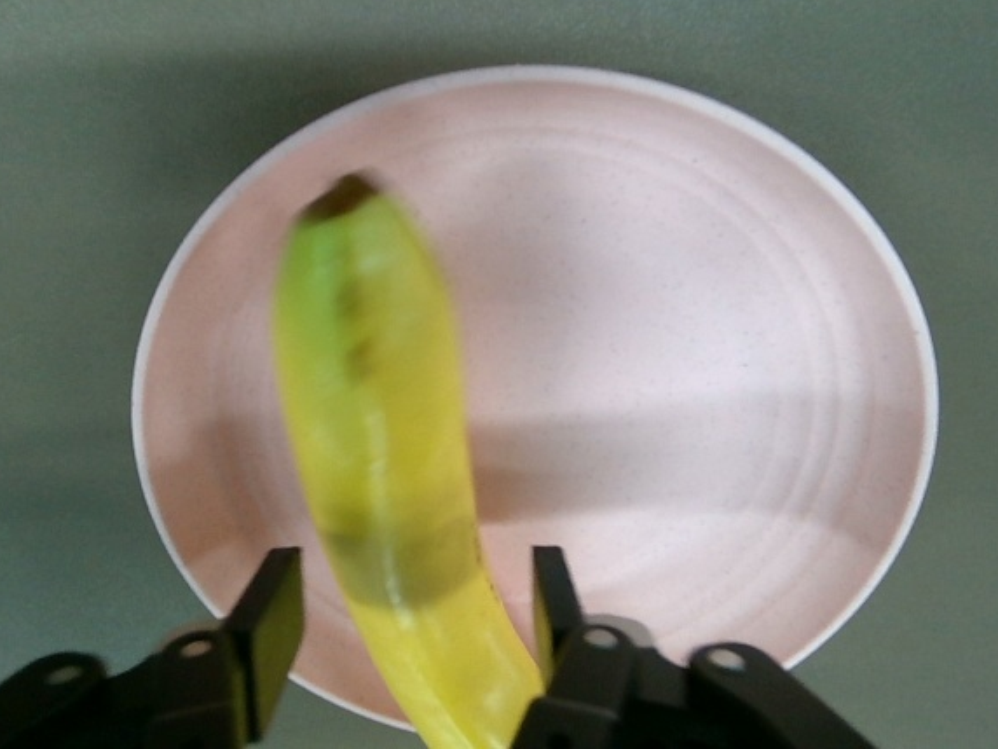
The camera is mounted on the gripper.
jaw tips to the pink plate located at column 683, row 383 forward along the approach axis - 19 millimeters
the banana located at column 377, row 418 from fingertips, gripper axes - 5 millimeters left, 48 millimeters up, 32 millimeters back
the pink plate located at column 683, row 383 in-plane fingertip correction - 70 millimeters right, 45 millimeters up
